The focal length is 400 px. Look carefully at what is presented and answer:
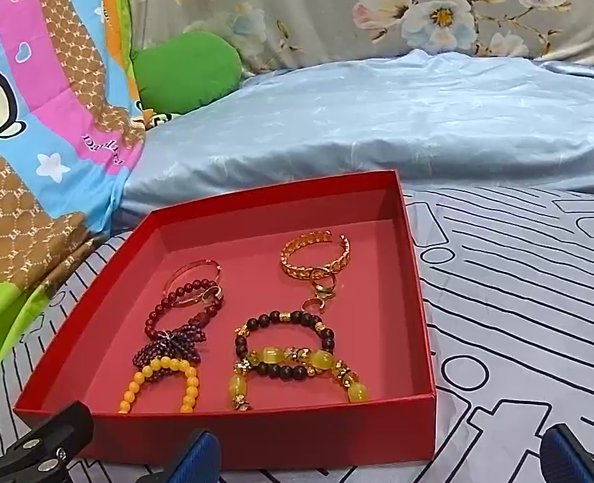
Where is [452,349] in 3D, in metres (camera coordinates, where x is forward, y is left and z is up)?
(0.207, -0.087, -0.060)

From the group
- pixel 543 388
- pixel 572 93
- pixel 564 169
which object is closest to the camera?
pixel 543 388

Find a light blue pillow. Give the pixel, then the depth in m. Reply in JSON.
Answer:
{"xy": [475, 129], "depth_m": 0.469}

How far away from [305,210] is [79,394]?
241 millimetres

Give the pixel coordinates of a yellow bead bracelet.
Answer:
[159,383]

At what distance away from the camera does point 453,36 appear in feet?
3.400

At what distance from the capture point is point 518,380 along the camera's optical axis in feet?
0.575

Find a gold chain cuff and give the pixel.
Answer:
(313, 254)

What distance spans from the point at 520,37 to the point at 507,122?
0.761 metres

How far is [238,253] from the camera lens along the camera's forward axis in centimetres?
35.9

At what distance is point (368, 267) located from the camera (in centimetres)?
29.4

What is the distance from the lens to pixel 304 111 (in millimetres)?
684

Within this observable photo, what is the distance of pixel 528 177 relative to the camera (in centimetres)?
43.1

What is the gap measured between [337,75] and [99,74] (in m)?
0.612

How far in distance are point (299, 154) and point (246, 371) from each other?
0.335 metres

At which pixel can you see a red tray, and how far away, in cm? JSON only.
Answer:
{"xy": [264, 437], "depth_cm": 14.9}

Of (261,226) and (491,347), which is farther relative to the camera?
(261,226)

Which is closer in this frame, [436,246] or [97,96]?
[436,246]

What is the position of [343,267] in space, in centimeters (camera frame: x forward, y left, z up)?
(30.0, -3.5, -1.9)

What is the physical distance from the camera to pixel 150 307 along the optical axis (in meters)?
0.320

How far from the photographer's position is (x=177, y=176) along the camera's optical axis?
0.541m
